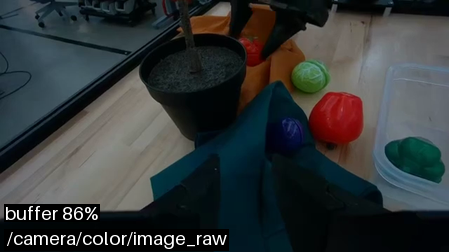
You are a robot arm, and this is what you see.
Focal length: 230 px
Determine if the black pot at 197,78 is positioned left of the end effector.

yes

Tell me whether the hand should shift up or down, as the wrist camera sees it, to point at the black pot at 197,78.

Camera frame says up.

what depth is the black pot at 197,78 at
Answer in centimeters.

Depth: 25.3cm.

